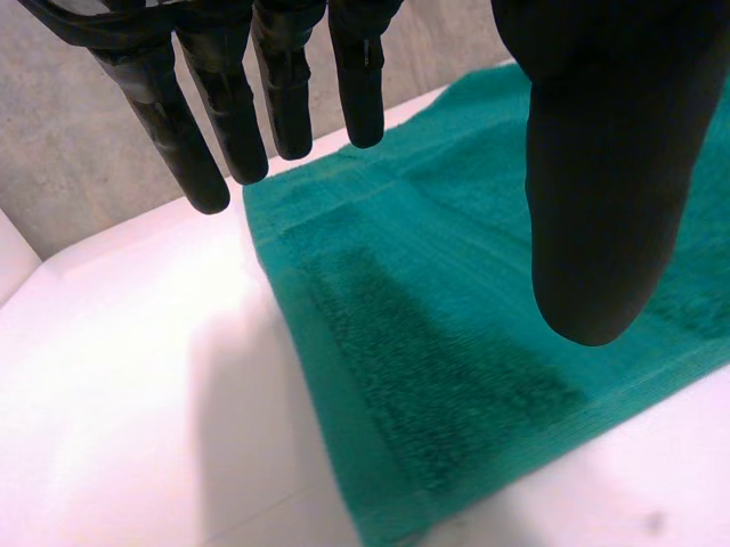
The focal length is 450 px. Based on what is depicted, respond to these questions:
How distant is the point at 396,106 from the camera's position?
642 mm

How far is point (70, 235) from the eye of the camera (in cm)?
57.5

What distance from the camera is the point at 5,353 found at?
347 millimetres

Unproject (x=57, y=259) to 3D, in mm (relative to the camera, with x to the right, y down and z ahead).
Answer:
(-363, -21, 522)

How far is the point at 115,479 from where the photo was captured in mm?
207

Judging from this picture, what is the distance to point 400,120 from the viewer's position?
1.843 feet

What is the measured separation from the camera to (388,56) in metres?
0.62

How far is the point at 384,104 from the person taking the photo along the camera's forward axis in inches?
25.18

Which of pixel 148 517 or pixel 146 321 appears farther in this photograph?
pixel 146 321

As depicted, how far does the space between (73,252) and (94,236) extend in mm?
44

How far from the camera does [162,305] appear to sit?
33.0 centimetres

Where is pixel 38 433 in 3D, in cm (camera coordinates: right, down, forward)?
(-18.7, 9.0, 25.4)

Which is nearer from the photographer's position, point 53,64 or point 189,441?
point 189,441

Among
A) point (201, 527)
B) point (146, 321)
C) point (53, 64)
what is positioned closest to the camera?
point (201, 527)

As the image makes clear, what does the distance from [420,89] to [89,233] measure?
494 millimetres

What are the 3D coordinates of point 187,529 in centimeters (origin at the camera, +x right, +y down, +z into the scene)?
(-7.0, 9.9, 17.4)

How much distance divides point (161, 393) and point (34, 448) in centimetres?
7.6

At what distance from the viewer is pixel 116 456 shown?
0.22m

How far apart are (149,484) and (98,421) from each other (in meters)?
0.07

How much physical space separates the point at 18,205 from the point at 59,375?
371 mm

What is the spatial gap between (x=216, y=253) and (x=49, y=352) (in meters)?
0.14

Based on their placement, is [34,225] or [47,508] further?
[34,225]

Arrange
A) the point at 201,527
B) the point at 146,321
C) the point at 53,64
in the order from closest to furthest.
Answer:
the point at 201,527, the point at 146,321, the point at 53,64
